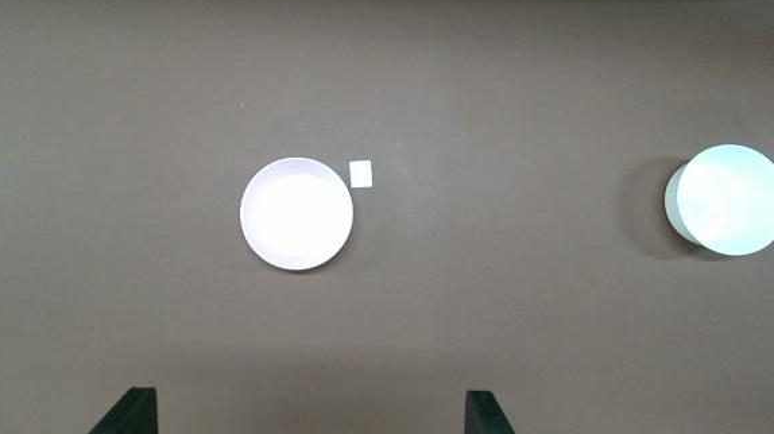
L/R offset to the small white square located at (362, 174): Right 0.027 meters.
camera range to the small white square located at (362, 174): 0.592 meters.
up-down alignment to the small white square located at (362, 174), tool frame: Up 0.056 meters.
